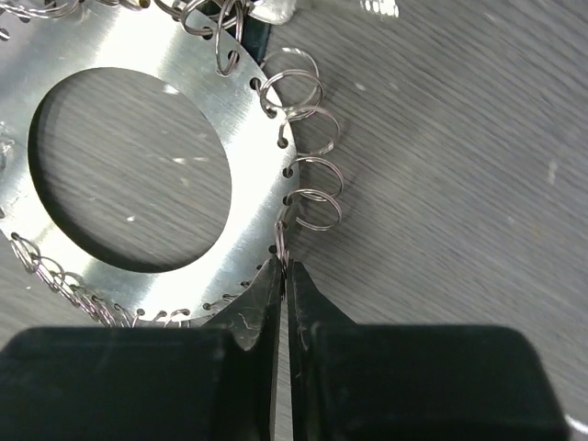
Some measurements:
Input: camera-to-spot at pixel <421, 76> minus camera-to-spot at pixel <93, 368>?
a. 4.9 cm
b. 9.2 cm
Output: b
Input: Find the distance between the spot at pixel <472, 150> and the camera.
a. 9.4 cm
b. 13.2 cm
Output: b
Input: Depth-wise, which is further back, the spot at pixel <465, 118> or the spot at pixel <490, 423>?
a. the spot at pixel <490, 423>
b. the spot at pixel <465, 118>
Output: b
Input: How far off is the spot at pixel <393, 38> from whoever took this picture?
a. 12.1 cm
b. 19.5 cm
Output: a
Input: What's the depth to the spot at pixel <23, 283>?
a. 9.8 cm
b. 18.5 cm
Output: b
